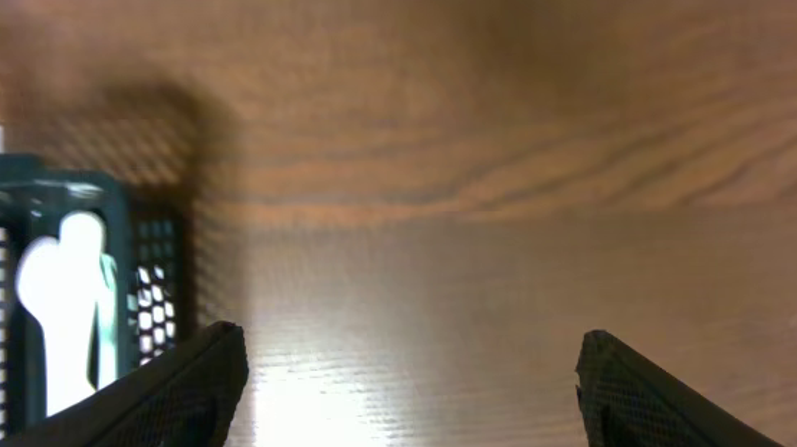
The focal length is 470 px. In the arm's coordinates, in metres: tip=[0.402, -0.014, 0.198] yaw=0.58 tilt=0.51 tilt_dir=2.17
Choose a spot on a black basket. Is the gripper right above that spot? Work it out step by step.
Black basket: at (7, 395)
Spot straight below the gripper: (412, 271)
Gap right in the picture: about -0.246 m
Gap up in the picture: about -0.077 m
Picture right, in the arm's axes = (cos(yaw), sin(yaw)) = (cos(0.58), sin(0.58)) = (0.836, 0.548)
Picture up, in the arm's axes = (-sin(yaw), cos(yaw)) = (-0.548, 0.836)
Move = gap right * picture right + gap up * picture up = -0.246 * (0.836, 0.548) + (-0.077) * (-0.548, 0.836) = (-0.163, -0.199) m
New position = tip + move = (0.402, -0.014) + (-0.163, -0.199) = (0.239, -0.213) m
Distance to move = sqrt((-0.163)^2 + (-0.199)^2) = 0.257 m
Lined up (within 0.02 m)? 0.257 >= 0.02, so no
